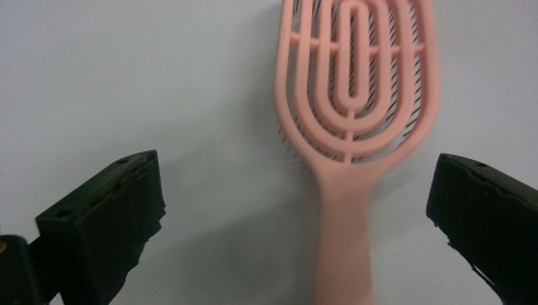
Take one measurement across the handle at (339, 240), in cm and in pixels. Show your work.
Real size ≈ 2.0 cm
Edge pixels: (319, 240), (369, 241)
Apparent size = √((369 - 319)² + (241 - 240)²) = 50 px
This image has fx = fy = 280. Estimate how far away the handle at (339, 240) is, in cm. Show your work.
Depth = focal length · real size / apparent size = 280 · 2.0 / 50 = 11.2 cm
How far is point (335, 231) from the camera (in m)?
0.113
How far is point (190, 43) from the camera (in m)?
0.171
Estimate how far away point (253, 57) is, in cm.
16.6
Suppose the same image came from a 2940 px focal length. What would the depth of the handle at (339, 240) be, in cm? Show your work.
Depth = focal length · real size / apparent size = 2940 · 2.0 / 50 = 117.6 cm
